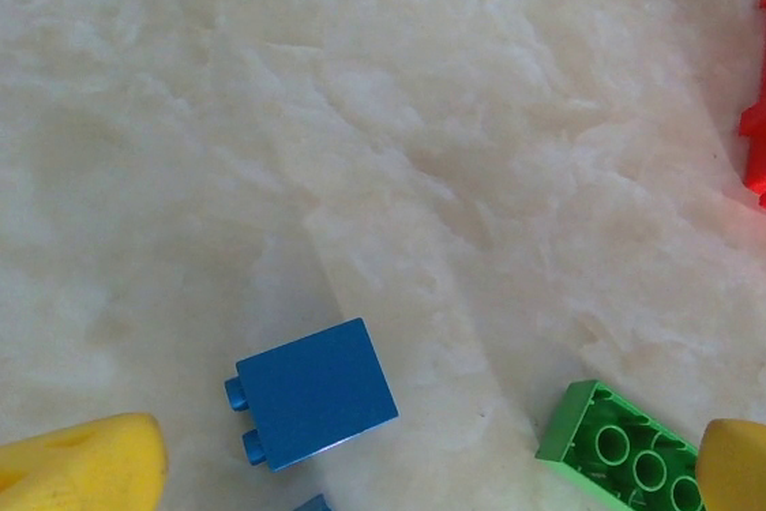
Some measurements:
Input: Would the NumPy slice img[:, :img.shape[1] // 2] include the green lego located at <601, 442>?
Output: no
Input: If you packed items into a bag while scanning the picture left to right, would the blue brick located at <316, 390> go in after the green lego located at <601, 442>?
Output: no
